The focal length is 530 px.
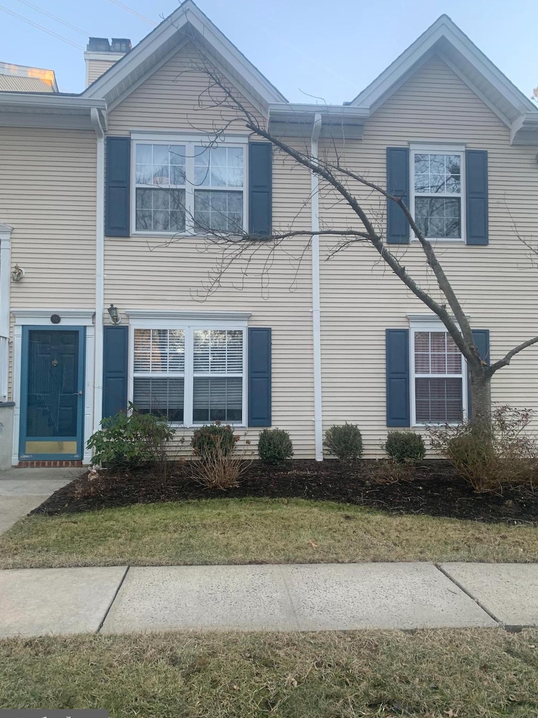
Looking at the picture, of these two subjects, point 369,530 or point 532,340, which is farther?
point 532,340

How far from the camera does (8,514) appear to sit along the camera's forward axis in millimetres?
5713

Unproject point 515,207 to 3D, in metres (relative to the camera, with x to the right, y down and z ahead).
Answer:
(4.47, -2.74, 9.55)

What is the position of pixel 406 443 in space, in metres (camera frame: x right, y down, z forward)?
(2.22, 1.37, 8.52)

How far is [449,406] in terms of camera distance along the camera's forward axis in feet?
30.4

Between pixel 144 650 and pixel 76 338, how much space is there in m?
6.75

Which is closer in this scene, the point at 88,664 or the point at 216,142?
the point at 88,664

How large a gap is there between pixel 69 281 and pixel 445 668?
7992 mm

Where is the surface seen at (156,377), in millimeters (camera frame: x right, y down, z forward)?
(-1906, 318, 8916)

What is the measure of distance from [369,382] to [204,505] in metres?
4.20

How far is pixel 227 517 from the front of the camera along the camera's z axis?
18.2ft

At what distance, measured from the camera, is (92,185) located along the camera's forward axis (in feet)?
29.3

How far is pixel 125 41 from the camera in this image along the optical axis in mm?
12747

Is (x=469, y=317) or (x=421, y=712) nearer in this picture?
(x=421, y=712)

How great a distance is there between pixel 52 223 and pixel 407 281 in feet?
19.4

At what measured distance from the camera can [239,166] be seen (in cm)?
923

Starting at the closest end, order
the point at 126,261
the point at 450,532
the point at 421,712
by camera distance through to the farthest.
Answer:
the point at 421,712, the point at 450,532, the point at 126,261

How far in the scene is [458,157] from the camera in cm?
950

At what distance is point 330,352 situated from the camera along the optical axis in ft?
30.2

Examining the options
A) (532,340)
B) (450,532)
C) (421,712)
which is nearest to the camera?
(421,712)

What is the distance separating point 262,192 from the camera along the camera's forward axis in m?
9.12

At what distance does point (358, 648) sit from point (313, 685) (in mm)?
467

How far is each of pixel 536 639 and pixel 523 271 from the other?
778 cm
